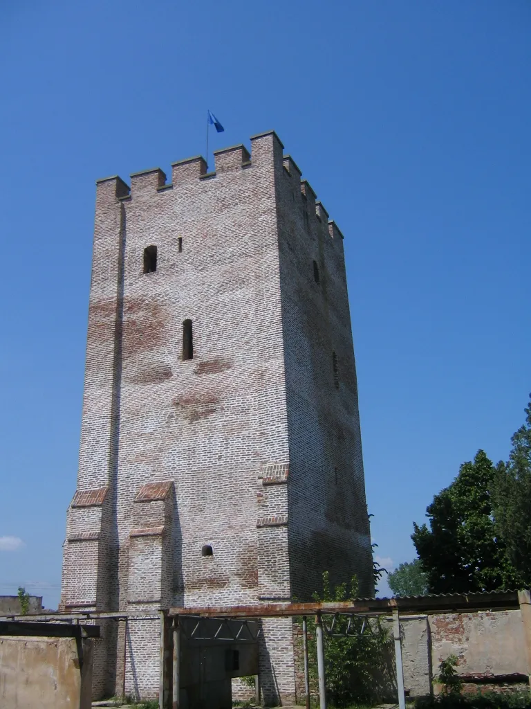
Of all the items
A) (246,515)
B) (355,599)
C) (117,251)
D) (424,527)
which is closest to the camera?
(355,599)

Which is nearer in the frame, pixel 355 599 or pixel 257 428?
pixel 355 599

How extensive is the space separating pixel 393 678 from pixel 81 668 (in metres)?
7.57

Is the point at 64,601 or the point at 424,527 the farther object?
the point at 424,527

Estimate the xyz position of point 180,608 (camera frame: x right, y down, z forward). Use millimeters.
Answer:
(-1625, 4874, 13141)

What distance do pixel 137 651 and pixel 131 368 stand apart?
6.98m

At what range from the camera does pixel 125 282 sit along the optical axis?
1942cm

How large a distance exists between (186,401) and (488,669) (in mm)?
8976

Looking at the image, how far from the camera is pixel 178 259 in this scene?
1897 centimetres

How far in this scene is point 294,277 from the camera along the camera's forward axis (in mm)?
18531

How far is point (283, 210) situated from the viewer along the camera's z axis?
61.7 ft

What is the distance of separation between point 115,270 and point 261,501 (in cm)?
824

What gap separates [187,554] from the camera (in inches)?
616

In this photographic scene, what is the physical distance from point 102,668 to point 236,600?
354 cm

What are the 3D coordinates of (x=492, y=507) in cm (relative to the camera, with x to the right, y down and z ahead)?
(774, 520, 2334)

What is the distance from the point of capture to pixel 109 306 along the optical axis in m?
19.1

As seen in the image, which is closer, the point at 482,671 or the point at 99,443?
the point at 482,671

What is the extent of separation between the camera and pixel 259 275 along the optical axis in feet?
57.8

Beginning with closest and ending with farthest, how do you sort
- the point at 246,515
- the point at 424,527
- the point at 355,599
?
the point at 355,599, the point at 246,515, the point at 424,527

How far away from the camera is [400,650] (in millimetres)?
11555

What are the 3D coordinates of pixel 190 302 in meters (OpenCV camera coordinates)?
(-2.00, -1.39, 18.25)

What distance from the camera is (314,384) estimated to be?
18.3 m

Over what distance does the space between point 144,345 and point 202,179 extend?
16.7ft
